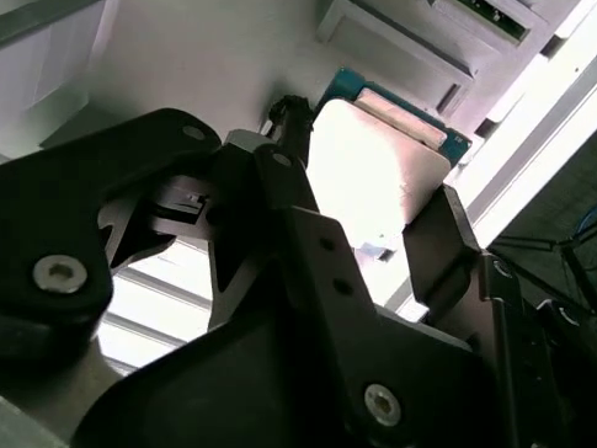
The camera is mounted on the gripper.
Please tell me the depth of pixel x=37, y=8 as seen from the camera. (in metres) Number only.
0.147
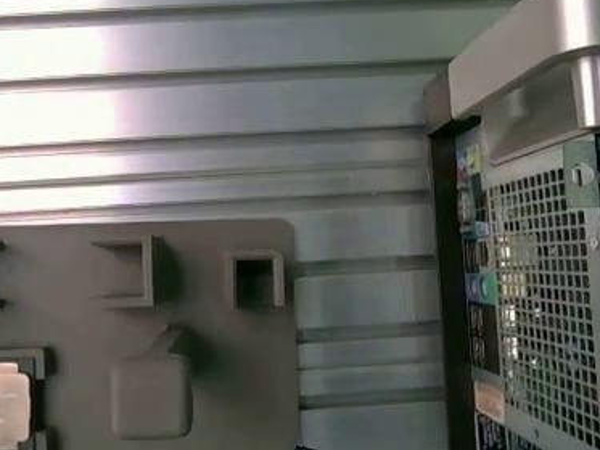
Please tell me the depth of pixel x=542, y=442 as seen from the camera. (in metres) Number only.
0.295
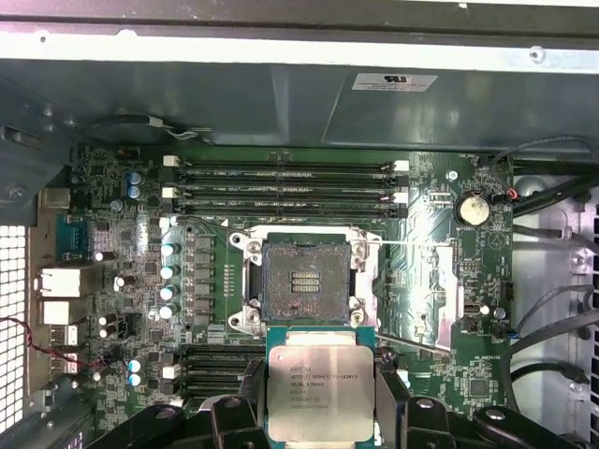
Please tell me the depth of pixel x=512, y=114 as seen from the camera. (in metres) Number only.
0.171
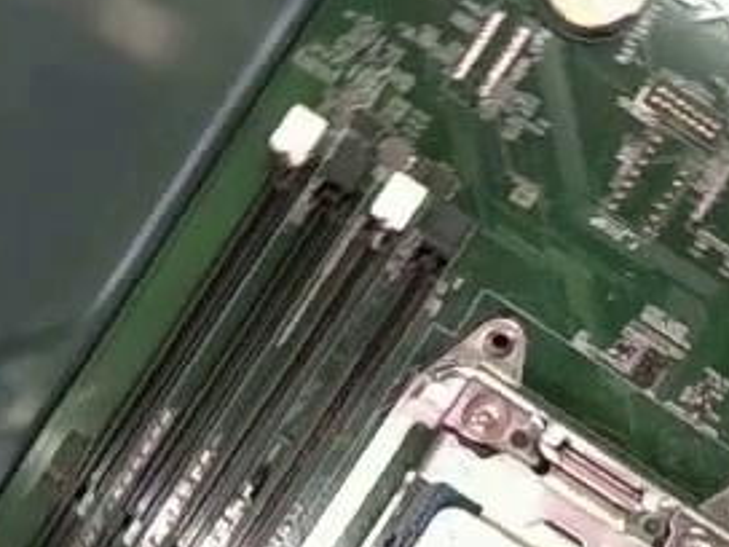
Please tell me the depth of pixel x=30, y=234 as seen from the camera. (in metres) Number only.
0.153
